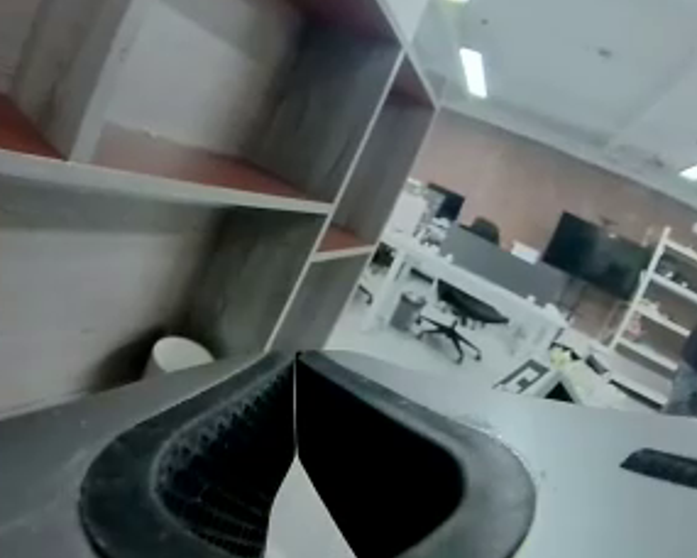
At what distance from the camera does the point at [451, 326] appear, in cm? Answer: 346.7 centimeters
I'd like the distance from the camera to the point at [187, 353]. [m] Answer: 0.465 meters
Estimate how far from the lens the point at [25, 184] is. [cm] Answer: 21.9 centimeters
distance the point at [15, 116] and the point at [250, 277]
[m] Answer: 0.345 meters
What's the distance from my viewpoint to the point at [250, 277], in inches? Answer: 18.6 inches
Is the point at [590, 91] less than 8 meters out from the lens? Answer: yes
